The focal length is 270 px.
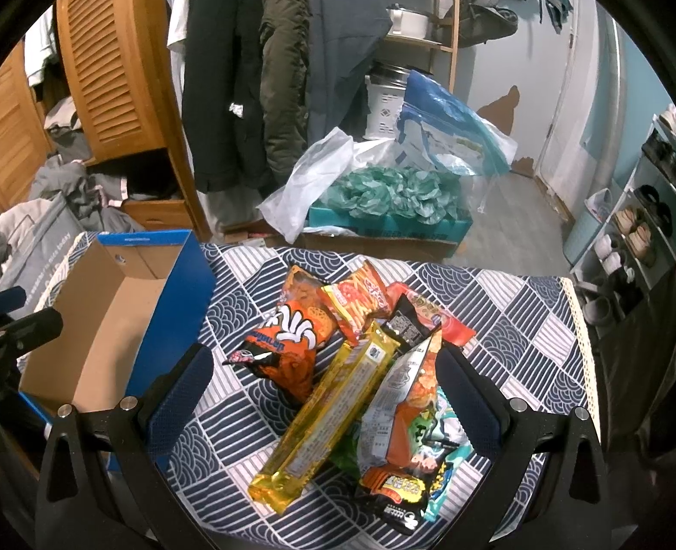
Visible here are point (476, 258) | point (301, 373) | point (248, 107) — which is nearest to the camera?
point (301, 373)

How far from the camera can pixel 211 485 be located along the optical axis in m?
0.20

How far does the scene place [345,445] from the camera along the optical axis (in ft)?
0.75

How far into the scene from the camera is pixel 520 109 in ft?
3.47

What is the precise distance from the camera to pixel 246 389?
279 mm

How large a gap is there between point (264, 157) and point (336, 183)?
0.18 meters

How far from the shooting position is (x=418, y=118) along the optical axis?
388 millimetres

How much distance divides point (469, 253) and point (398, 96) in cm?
65.7

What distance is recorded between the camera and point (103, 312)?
33.0cm

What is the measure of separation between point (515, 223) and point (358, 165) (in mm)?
1010

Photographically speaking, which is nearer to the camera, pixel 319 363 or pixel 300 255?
pixel 319 363

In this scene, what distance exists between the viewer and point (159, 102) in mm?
484

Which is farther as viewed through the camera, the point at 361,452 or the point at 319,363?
the point at 319,363

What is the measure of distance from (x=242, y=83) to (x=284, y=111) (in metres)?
0.15

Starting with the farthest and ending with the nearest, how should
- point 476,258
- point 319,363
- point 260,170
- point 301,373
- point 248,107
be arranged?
point 476,258
point 260,170
point 248,107
point 319,363
point 301,373

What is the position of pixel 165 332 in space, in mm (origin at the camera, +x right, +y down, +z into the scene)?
(-191, 65, 247)

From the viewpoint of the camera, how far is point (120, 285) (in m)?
0.38

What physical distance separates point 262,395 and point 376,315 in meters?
0.16

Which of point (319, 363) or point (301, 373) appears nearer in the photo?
point (301, 373)

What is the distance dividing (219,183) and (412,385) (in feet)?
1.89

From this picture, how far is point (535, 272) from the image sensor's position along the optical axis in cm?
90.6

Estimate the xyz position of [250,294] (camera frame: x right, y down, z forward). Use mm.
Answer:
(-122, 27, 356)

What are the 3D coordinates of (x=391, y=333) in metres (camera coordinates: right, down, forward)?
(0.064, 0.069, 0.306)
